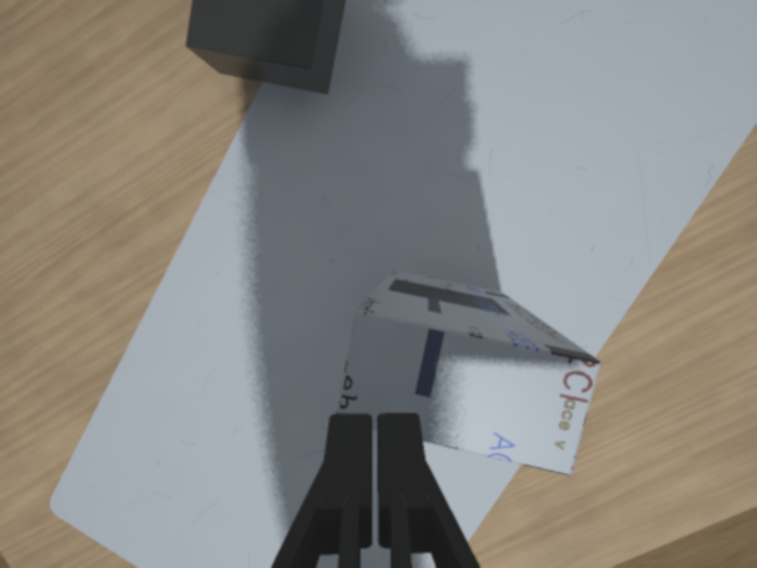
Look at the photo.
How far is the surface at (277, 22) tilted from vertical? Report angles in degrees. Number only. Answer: 90
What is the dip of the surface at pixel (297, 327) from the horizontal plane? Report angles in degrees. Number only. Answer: 0
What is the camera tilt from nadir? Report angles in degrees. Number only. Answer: 8
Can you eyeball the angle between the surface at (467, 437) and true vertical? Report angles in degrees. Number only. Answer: 90
